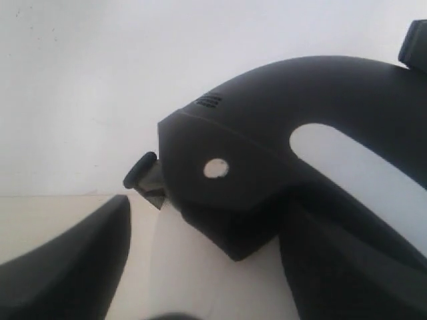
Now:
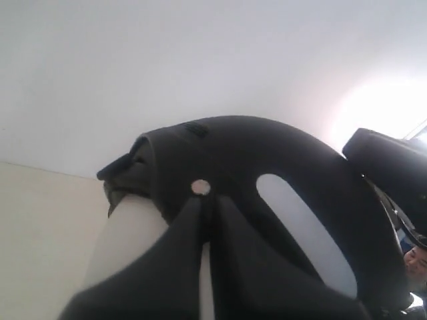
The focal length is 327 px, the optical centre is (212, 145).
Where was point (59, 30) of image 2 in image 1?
[106, 47]
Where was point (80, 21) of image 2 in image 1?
[121, 32]
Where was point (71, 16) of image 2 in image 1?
[111, 30]
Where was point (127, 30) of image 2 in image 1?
[166, 24]
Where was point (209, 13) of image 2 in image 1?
out of view
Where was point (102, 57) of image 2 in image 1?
[152, 60]
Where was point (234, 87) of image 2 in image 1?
[299, 45]
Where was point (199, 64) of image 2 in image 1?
[252, 33]
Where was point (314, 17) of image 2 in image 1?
out of view
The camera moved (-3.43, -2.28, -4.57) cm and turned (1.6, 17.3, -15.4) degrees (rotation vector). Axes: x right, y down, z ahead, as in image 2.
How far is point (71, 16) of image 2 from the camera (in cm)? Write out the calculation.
In image 1: (111, 30)
Lens distortion: small
Corrected for the turn = (111, 30) rotated by (-1.6, -17.3, 15.4) degrees = (31, -15)
Parallax in x = 31 - 71 = -40 px
Pixels from centre = 31 - 212 = -181 px
Depth = (focal length · move right - pixels from centre · move ahead) / parallax = (327 · (-3.43) - (-181) · (-4.57)) / (-40) = (-1121.61 - 827.17) / (-40) = -1948.78 / (-40) = 48.7 cm
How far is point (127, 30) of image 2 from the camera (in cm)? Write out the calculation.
In image 1: (166, 24)
Lens distortion: small
Corrected for the turn = (166, 24) rotated by (-1.6, -17.3, 15.4) degrees = (96, 3)
Parallax in x = 96 - 127 = -31 px
Pixels from centre = 96 - 212 = -116 px
Depth = (focal length · move right - pixels from centre · move ahead) / parallax = (327 · (-3.43) - (-116) · (-4.57)) / (-31) = (-1121.61 - 530.12) / (-31) = -1651.73 / (-31) = 53.3 cm
